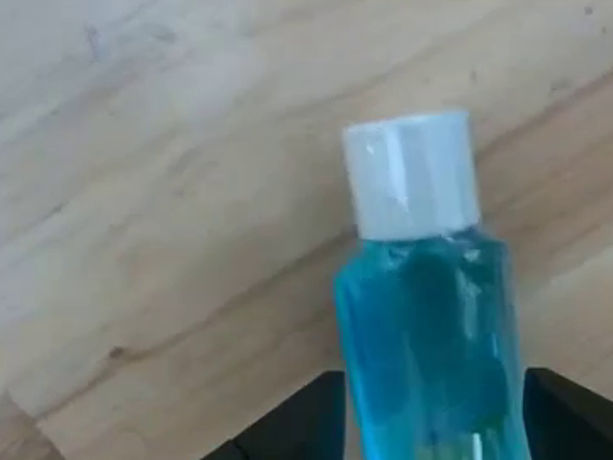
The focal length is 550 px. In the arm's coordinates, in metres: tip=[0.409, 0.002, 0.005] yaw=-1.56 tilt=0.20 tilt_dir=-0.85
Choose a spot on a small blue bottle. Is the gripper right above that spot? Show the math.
Small blue bottle: at (430, 370)
Going straight down, the gripper lands at: (441, 386)
Error right in the image ≈ -0.005 m
Error up in the image ≈ 0.006 m
Image right, in the arm's axes = (cos(yaw), sin(yaw)) = (cos(-1.56), sin(-1.56)) = (0.011, -1.000)
Image up, in the arm's axes = (-sin(yaw), cos(yaw)) = (1.000, 0.011)
Move = error right · image right + error up · image up = -0.005 · (0.011, -1.000) + 0.006 · (1.000, 0.011) = (0.006, 0.005) m
New position = tip + move = (0.409, 0.002) + (0.006, 0.005) = (0.415, 0.007) m
Distance to move = √(0.006² + 0.005²) = 0.008 m
Lined up (within 0.02 m)? 0.008 < 0.02, so yes
